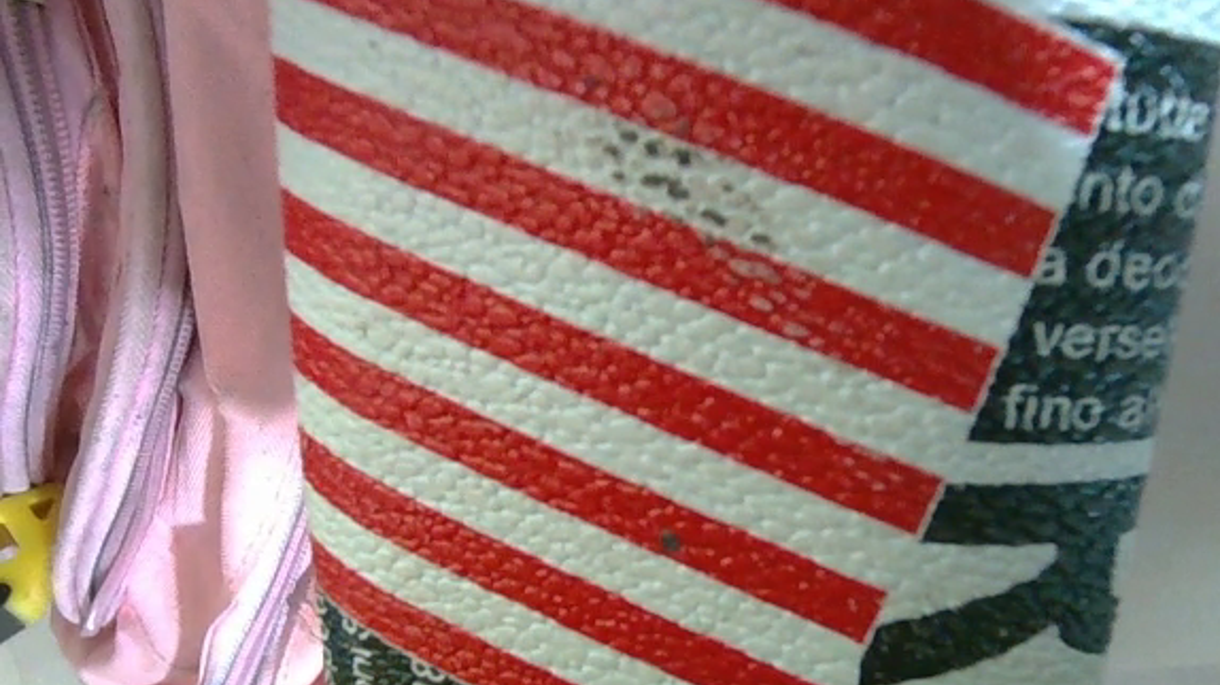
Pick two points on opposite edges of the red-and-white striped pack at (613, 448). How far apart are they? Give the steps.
True span ≈ 5.5 cm
Opposite edges: (302, 448), (1148, 448)
Span in pixels = 1148 - 302 = 846 px
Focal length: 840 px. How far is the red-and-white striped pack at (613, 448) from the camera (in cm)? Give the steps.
Distance from the camera = focal length × true span / span in pixels = 840 × 5.5 / 846 = 5.5 cm
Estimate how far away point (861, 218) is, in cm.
4.6
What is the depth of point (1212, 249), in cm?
12.5
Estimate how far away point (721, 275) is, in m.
0.048
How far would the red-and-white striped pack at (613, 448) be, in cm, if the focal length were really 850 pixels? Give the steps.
Distance from the camera = focal length × true span / span in pixels = 850 × 5.5 / 846 = 5.5 cm
